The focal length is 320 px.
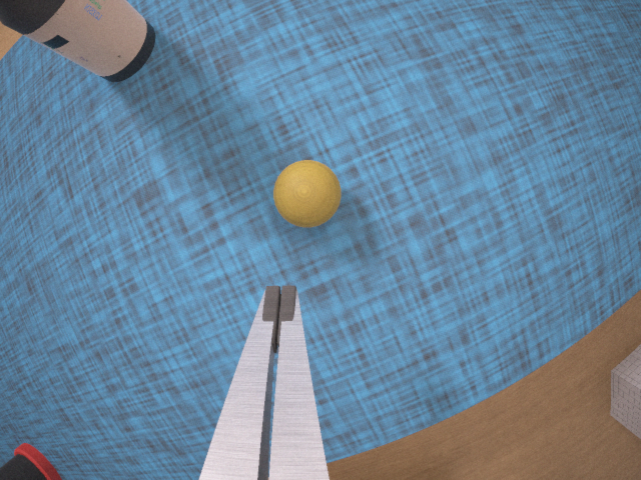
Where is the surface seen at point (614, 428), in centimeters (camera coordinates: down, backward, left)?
(108.3, -107.7, -168.6)

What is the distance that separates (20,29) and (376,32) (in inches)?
9.33

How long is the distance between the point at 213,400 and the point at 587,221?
33.2cm

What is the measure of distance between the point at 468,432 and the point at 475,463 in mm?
224

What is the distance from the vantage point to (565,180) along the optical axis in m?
0.20

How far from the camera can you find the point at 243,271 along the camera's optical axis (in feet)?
0.70

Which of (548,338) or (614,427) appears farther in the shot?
(614,427)

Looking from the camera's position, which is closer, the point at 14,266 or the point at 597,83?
the point at 597,83

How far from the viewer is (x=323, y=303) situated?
0.702ft

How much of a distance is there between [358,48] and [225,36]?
9.9 cm

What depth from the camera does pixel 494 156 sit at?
20.1cm

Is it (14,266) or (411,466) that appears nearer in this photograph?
(14,266)

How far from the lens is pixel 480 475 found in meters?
1.12

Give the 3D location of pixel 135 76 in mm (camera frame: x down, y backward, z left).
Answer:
(-131, -208, 148)

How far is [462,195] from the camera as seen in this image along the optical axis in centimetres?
20.4

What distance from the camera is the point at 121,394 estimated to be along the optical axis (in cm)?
22.9

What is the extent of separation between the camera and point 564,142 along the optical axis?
0.20 m
